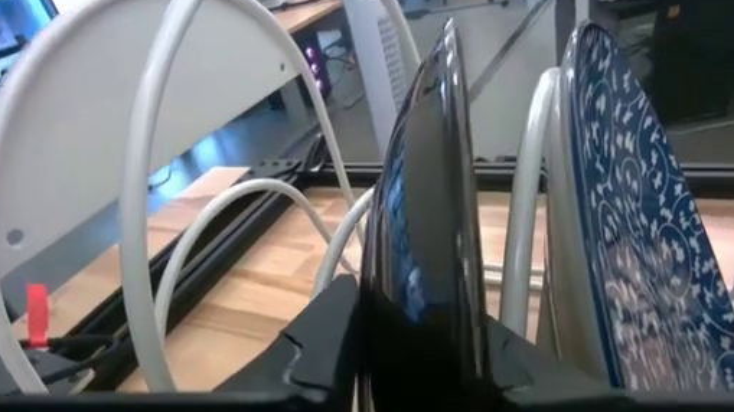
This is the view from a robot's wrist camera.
How far away from the viewer does the spot at pixel (270, 22) sit? Answer in millimetres.

It's roughly 208 millimetres from the lens.

How far away from the viewer does the spot at pixel (345, 324) sit? Answer in millimetres.

It's roughly 78 millimetres from the lens.

How far away from the viewer does the spot at pixel (668, 103) sit? Answer in millimetres.

It's roughly 2006 millimetres from the lens.

How far away from the viewer does the spot at pixel (199, 49) sit? Answer in millimetres.

It's roughly 177 millimetres from the lens.

How far away from the viewer does the spot at pixel (232, 140) sit? Answer in millimetres.

It's roughly 3326 millimetres from the lens.

